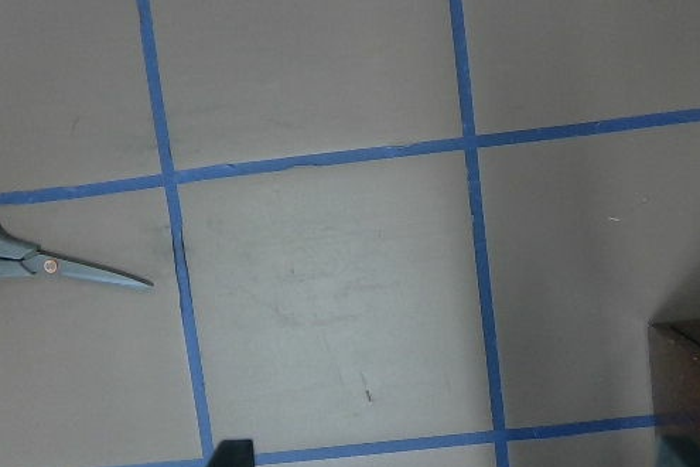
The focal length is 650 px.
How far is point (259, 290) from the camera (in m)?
0.532
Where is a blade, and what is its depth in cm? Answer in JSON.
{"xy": [43, 263], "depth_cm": 53.4}
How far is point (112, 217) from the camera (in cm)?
53.1
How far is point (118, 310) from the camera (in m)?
0.538
